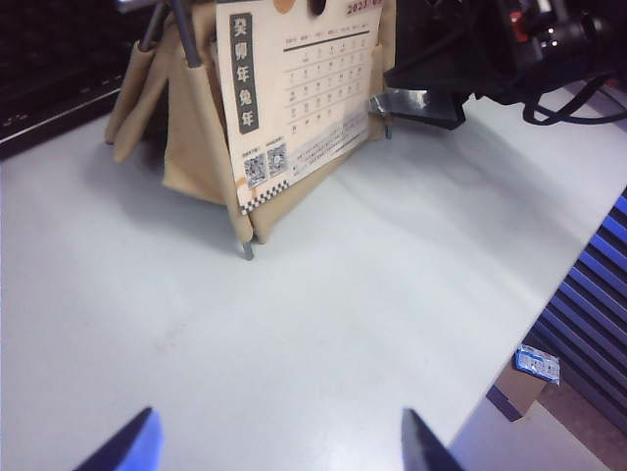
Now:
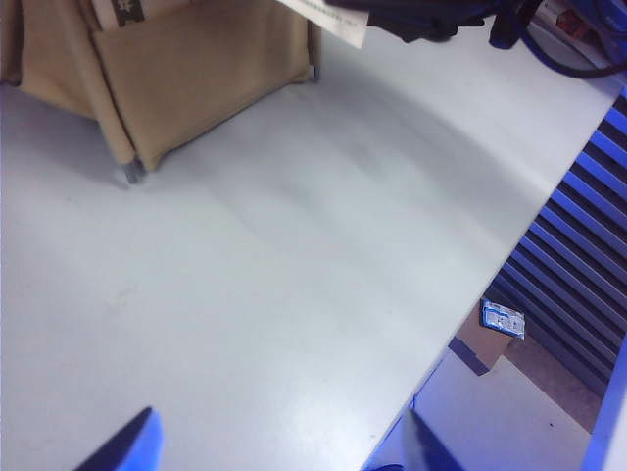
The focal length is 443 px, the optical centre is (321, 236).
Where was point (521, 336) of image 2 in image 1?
[556, 381]
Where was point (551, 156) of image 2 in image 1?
[589, 204]
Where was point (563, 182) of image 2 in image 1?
[603, 226]
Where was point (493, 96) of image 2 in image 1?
[530, 144]
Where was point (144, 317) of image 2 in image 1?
[196, 351]
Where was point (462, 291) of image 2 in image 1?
[501, 339]
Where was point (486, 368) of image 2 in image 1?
[519, 414]
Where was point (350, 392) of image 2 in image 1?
[389, 436]
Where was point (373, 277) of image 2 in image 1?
[412, 320]
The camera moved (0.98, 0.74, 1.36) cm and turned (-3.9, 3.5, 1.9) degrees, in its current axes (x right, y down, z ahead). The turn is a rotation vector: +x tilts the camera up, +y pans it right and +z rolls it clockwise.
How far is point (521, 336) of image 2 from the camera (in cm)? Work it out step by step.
In image 1: (556, 381)
Lens distortion: small
Without the rotation = (556, 381) rotated by (3.9, -3.5, -1.9) degrees = (522, 338)
Disparity in y = 338 - 336 = 2 px, too small to triangulate
Depth by eye ≈ 113.2 cm
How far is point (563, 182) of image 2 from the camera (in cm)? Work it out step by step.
In image 1: (603, 226)
Lens distortion: small
Without the rotation = (603, 226) rotated by (3.9, -3.5, -1.9) degrees = (567, 188)
Disparity in y = 188 - 182 = 6 px, too small to triangulate
Depth by eye ≈ 93.9 cm
